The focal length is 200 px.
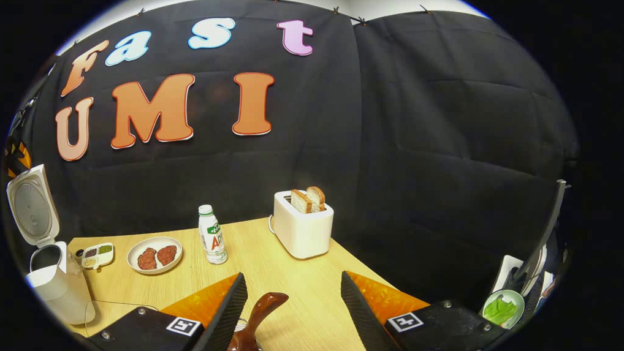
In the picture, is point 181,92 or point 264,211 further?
point 264,211

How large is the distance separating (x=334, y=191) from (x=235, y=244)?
0.560 metres

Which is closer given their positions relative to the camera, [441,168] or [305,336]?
[305,336]

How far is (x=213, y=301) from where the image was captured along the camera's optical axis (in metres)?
0.083

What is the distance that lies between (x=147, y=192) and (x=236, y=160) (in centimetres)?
40.7

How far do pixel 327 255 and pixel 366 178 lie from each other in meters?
0.484

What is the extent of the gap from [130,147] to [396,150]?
106.4 centimetres

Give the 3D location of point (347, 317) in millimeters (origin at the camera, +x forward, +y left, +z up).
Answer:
(289, -83, -319)

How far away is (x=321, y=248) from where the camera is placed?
1.671 feet

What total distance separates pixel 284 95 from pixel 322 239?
646mm

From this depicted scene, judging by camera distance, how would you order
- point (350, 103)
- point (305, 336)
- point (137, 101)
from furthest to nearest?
point (350, 103), point (137, 101), point (305, 336)

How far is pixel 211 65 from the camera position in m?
0.567

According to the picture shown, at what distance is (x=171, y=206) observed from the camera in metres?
0.628

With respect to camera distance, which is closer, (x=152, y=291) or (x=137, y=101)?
(x=152, y=291)

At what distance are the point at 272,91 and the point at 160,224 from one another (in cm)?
78.7

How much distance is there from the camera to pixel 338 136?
87.9cm

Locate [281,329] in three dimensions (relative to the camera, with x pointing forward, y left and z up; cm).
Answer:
(25.5, 4.6, -32.8)

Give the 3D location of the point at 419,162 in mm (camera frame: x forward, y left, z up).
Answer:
(681, -422, 66)

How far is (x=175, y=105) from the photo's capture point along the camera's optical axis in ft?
1.795

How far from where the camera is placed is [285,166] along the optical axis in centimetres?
84.0

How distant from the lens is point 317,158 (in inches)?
35.26

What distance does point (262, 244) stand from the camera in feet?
1.862

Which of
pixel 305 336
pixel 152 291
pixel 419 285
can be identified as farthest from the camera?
pixel 419 285
